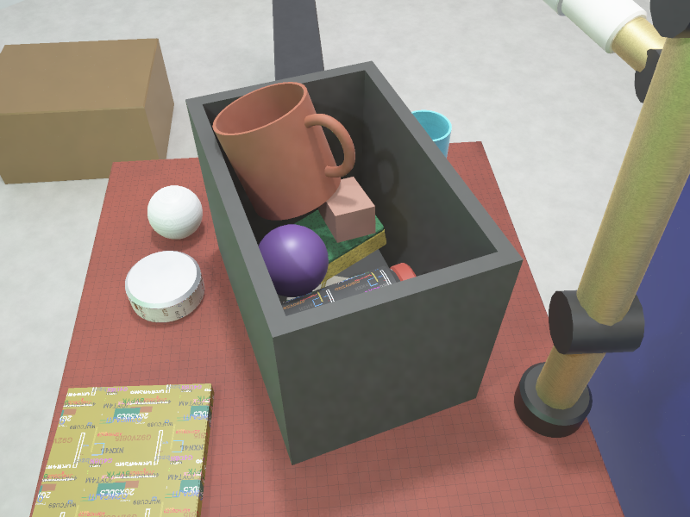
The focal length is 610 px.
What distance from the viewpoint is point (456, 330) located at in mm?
514

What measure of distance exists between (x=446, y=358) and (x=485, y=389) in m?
0.123

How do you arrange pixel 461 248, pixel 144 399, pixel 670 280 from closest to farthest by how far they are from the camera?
pixel 461 248 → pixel 144 399 → pixel 670 280

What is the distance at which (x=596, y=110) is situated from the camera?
2.330m

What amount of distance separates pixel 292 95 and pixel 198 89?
1.975 m

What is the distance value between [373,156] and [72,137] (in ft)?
5.071

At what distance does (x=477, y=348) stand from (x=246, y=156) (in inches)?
10.51

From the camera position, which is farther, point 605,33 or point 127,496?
point 605,33

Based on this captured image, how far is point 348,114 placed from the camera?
67.6cm

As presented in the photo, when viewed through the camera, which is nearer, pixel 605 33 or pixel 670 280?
pixel 605 33

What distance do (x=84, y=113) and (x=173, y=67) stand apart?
73.7 cm

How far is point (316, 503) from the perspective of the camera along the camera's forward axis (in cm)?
56.6

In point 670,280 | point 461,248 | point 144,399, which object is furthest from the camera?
point 670,280

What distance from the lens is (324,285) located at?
2.100ft

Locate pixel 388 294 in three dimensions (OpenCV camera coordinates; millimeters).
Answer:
(32, 26, 448)

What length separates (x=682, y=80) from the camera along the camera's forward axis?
354mm

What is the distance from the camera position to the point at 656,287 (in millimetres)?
1013

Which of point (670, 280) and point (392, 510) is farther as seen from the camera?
point (670, 280)

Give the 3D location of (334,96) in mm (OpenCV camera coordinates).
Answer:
(-11, -173, 651)

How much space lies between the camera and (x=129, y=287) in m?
0.686

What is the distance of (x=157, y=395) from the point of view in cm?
61.6

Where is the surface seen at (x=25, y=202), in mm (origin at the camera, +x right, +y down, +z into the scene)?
(-1034, -180, 1988)

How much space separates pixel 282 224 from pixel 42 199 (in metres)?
1.540
